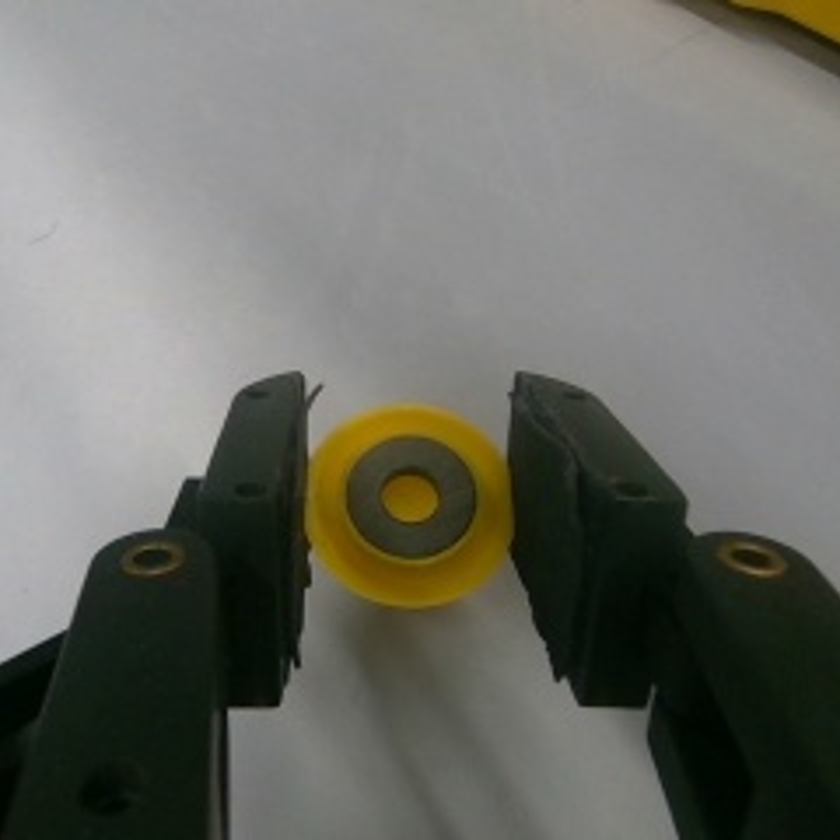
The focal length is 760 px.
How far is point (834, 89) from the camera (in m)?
0.19
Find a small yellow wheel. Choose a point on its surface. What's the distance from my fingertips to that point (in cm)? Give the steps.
Where the fingertips would meet: at (408, 463), depth ≈ 11.2 cm
Small yellow wheel: at (407, 523), depth ≈ 8.9 cm
Ahead = object depth − fingertip depth = 8.9 − 11.2 = -2.3 cm
Right of the fingertips ≈ -0.2 cm
Down from the fingertips ≈ 0.6 cm
Total distance = √(ahead² + right² + down²) = √((-2.3)² + (-0.2)² + 0.6²) = 2.4 cm
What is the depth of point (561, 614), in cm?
8.0
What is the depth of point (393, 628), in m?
0.12
